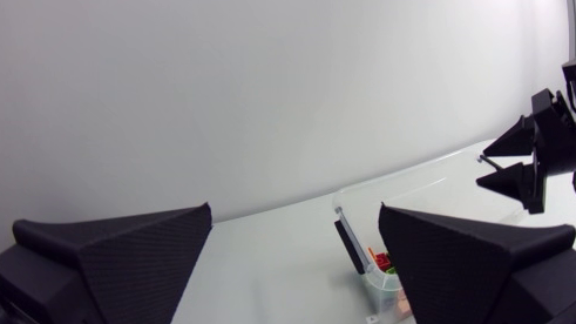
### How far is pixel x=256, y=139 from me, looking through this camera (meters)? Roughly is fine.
0.61 meters

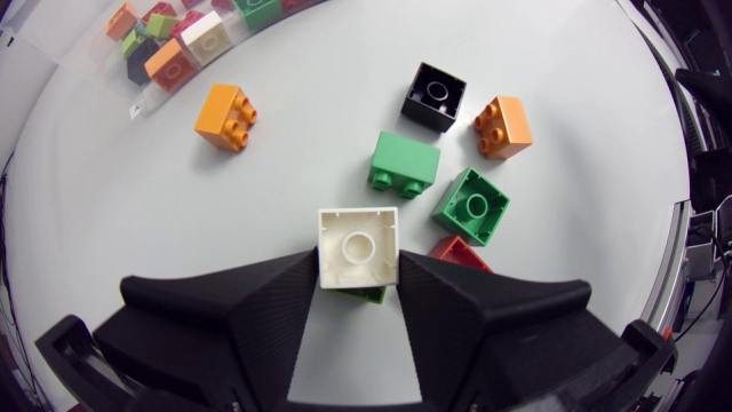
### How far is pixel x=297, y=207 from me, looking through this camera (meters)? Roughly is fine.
0.15 meters

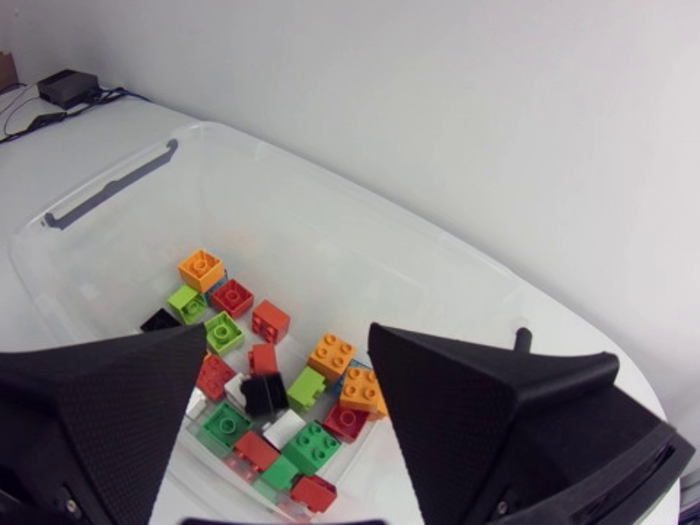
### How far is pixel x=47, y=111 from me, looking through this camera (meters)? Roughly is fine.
0.52 meters

